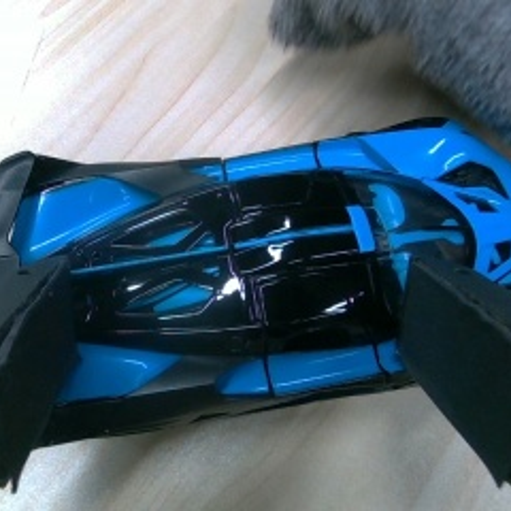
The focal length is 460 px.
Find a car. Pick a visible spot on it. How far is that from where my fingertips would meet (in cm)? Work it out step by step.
Where the fingertips would meet: at (233, 282), depth ≈ 11.2 cm
Car: at (239, 254), depth ≈ 10.0 cm
Ahead = object depth − fingertip depth = 10.0 − 11.2 = -1.2 cm
Right of the fingertips ≈ 0.0 cm
Down from the fingertips ≈ -0.7 cm
Straight-line distance = √(ahead² + right² + down²) = √((-1.2)² + 0.0² + (-0.7)²) = 1.4 cm
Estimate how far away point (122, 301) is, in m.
0.102
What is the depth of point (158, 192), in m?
0.112
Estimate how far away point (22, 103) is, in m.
0.161
